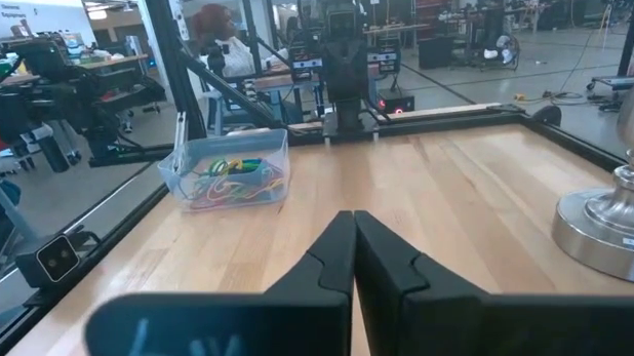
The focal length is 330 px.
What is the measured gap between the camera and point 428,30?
421.8 centimetres

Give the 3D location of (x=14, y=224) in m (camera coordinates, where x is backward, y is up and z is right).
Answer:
(-1.271, -0.178, -1.162)

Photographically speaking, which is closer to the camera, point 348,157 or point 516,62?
point 348,157

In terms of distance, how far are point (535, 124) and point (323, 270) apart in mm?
762

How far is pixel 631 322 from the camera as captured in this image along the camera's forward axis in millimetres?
34

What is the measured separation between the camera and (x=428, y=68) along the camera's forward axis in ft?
14.258

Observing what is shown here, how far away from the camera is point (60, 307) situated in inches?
14.15

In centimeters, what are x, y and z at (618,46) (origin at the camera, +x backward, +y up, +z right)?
(-395.9, 157.7, 361.9)

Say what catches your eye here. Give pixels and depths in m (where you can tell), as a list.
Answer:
- bin [228,170]: 0.537 m
- person [221,41]

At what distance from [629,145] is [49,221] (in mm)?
3164

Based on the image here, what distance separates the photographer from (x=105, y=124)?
0.789 meters

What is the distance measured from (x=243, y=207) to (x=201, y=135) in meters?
0.322

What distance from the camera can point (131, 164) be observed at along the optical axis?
819mm

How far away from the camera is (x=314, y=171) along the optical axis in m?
0.623

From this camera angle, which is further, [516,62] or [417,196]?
[516,62]

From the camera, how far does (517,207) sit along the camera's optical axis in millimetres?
428

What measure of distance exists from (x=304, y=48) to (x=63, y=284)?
47.0cm

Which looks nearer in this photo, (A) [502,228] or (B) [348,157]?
(A) [502,228]
